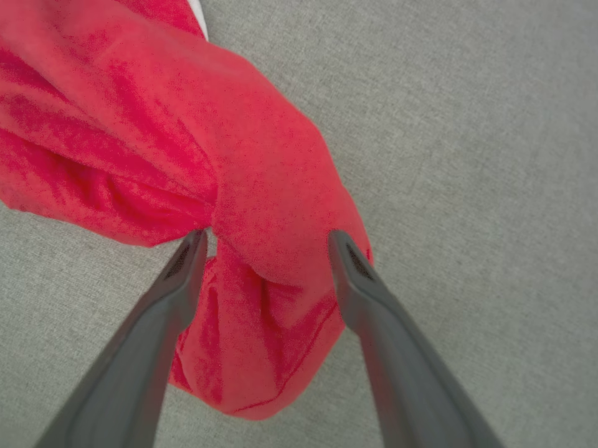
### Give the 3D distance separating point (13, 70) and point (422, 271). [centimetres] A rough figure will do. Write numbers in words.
twenty-one centimetres

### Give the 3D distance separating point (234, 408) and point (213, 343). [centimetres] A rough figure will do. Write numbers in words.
four centimetres

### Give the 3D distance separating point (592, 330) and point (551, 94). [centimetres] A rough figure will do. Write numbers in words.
sixteen centimetres

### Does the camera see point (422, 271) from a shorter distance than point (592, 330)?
yes

